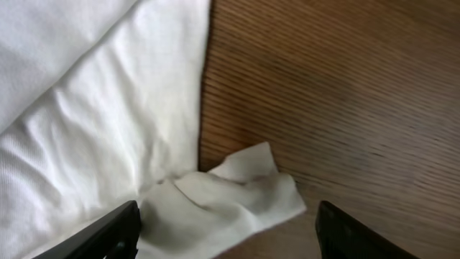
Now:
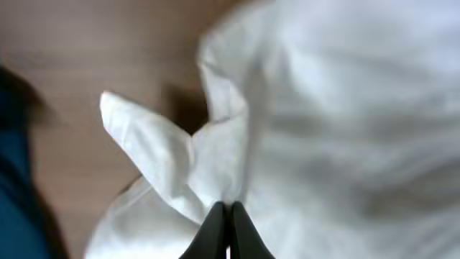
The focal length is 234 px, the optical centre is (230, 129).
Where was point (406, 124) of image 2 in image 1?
out of view
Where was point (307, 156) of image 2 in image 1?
out of view
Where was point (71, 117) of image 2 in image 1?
out of view
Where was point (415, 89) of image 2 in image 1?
out of view
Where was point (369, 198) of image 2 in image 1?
out of view
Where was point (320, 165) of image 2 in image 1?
out of view
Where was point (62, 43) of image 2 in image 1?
out of view
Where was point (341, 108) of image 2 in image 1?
out of view
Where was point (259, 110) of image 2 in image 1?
out of view
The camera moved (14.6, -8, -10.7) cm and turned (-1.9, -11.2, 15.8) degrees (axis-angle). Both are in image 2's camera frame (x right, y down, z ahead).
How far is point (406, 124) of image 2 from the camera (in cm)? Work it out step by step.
In image 1: out of view, so can't triangulate
Estimated depth ~ 20.9 cm
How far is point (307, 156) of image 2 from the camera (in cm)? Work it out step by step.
In image 1: out of view, so can't triangulate
Estimated depth ~ 20.9 cm
